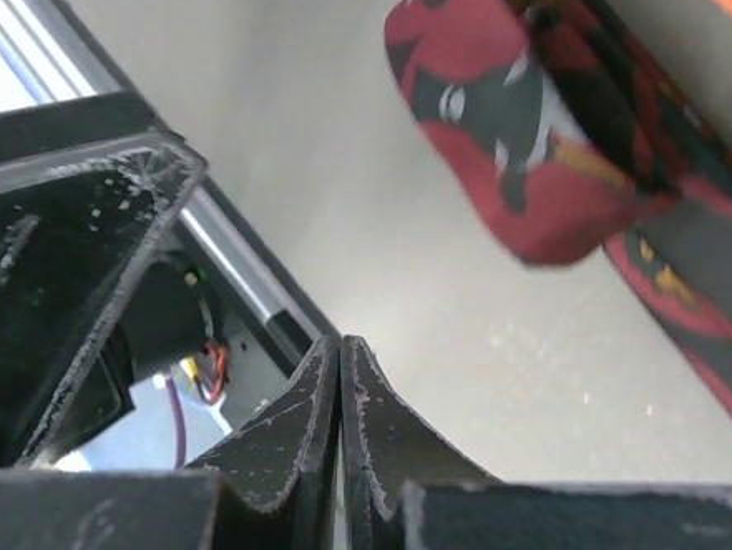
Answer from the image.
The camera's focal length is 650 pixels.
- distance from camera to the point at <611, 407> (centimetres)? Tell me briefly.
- The depth is 23.8 centimeters.
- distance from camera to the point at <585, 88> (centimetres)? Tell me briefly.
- The depth is 18.7 centimeters.
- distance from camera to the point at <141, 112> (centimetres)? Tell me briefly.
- The depth is 19.8 centimeters.
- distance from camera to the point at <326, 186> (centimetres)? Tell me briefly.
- The depth is 29.9 centimeters.
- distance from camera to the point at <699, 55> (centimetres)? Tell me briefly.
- The depth is 17.6 centimeters.
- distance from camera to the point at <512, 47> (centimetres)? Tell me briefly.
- The depth is 15.4 centimeters.
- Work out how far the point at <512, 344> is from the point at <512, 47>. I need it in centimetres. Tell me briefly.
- That's roughly 13.5 centimeters.
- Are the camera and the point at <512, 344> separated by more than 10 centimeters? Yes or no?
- Yes
